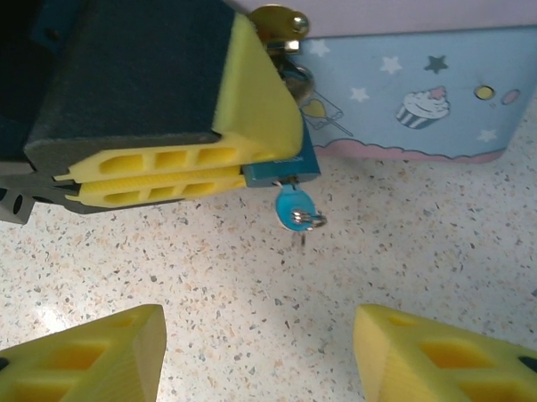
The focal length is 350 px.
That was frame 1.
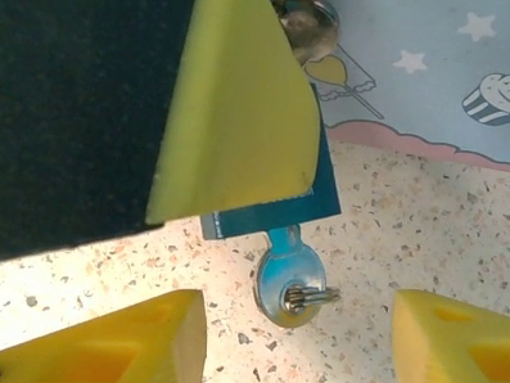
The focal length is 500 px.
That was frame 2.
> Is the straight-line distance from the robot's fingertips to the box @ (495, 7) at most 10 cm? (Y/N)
Y.
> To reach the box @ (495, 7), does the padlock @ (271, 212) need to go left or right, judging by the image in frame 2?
right
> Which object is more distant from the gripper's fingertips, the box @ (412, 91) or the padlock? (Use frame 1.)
box
